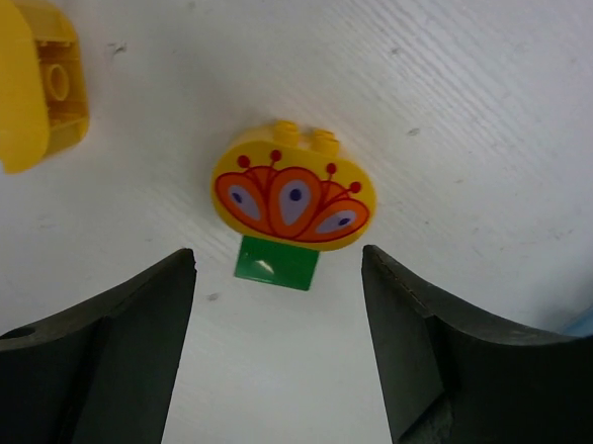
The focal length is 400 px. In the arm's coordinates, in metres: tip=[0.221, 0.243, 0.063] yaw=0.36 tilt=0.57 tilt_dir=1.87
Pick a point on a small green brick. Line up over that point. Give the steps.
Small green brick: pixel (275, 260)
Where the gripper would land: (278, 247)
Offset right in the image: about -0.001 m
Offset up in the image: about -0.006 m
Image right, in the arm's axes = (cos(yaw), sin(yaw)) = (cos(0.36), sin(0.36)) = (0.936, 0.352)
Image up, in the arm's axes = (-sin(yaw), cos(yaw)) = (-0.352, 0.936)
Move = offset right * image right + offset up * image up = -0.001 * (0.936, 0.352) + (-0.006) * (-0.352, 0.936) = (0.001, -0.006) m
Goal = tip + move = (0.221, 0.243) + (0.001, -0.006) = (0.222, 0.237) m
Length of the move = sqrt(0.001^2 + (-0.006)^2) = 0.006 m
Already lined up (within 0.02 m)? 0.006 < 0.02, so yes
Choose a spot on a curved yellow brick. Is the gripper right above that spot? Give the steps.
Curved yellow brick: pixel (27, 74)
Where the gripper would land: (278, 247)
Offset right in the image: about -0.082 m
Offset up in the image: about 0.066 m
Image right, in the arm's axes = (cos(yaw), sin(yaw)) = (cos(0.36), sin(0.36)) = (0.936, 0.352)
Image up, in the arm's axes = (-sin(yaw), cos(yaw)) = (-0.352, 0.936)
Move = offset right * image right + offset up * image up = -0.082 * (0.936, 0.352) + 0.066 * (-0.352, 0.936) = (-0.100, 0.033) m
Goal = tip + move = (0.221, 0.243) + (-0.100, 0.033) = (0.121, 0.276) m
Length of the move = sqrt((-0.100)^2 + 0.033^2) = 0.105 m
Lined up (within 0.02 m)? 0.105 >= 0.02, so no
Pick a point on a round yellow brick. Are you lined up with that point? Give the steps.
Round yellow brick: pixel (292, 194)
Where the gripper would land: (278, 247)
Offset right in the image: about 0.006 m
Offset up in the image: about 0.022 m
Image right, in the arm's axes = (cos(yaw), sin(yaw)) = (cos(0.36), sin(0.36)) = (0.936, 0.352)
Image up, in the arm's axes = (-sin(yaw), cos(yaw)) = (-0.352, 0.936)
Move = offset right * image right + offset up * image up = 0.006 * (0.936, 0.352) + 0.022 * (-0.352, 0.936) = (-0.002, 0.023) m
Goal = tip + move = (0.221, 0.243) + (-0.002, 0.023) = (0.219, 0.266) m
Length of the move = sqrt((-0.002)^2 + 0.023^2) = 0.023 m
Lined up (within 0.02 m)? 0.023 >= 0.02, so no
